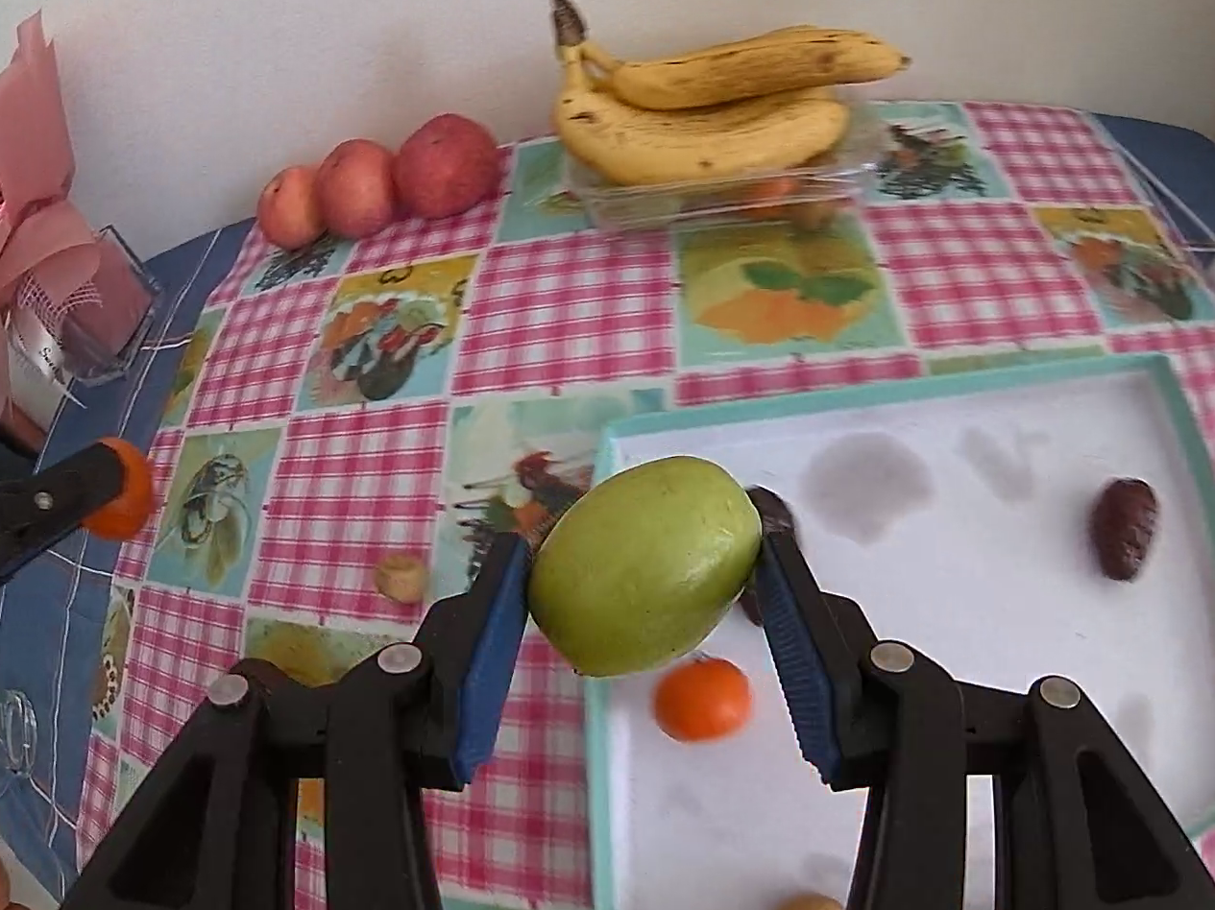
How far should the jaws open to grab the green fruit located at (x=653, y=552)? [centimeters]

About 4.8 cm across.

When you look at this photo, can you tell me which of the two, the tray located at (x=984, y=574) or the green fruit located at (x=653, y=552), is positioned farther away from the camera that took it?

It would be the tray.

